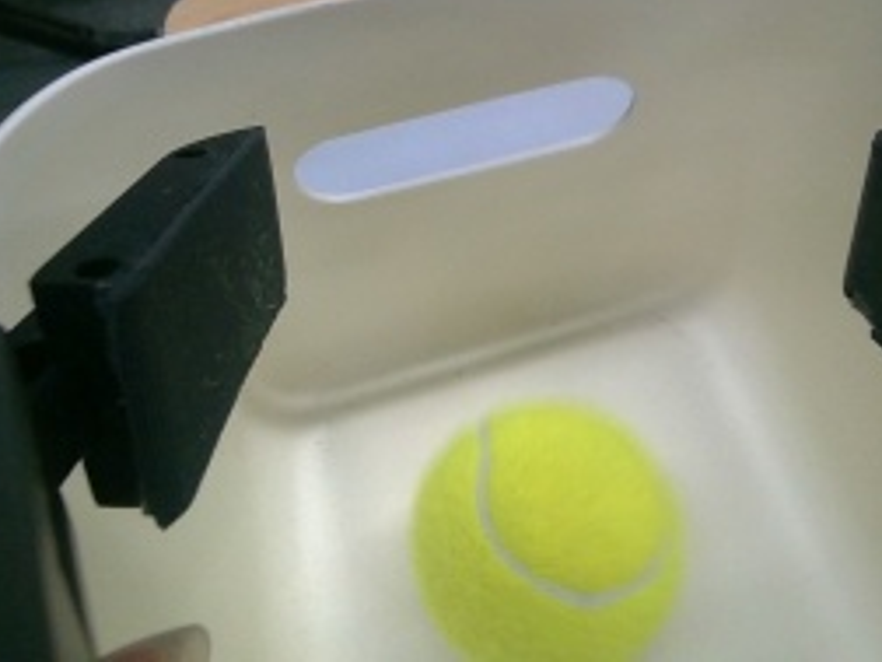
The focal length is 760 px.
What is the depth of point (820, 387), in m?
0.23
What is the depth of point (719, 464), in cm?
24.3
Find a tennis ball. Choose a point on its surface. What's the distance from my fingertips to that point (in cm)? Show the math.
Where the fingertips would meet: pixel (550, 208), depth ≈ 10.8 cm
Tennis ball: pixel (547, 541), depth ≈ 23.0 cm
Forward = object depth − fingertip depth = 23.0 − 10.8 = 12.2 cm
Right of the fingertips ≈ 0.5 cm
Down from the fingertips ≈ 9.6 cm
Total distance = √(forward² + right² + down²) = √(12.2² + 0.5² + 9.6²) = 15.5 cm
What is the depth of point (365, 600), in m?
0.23
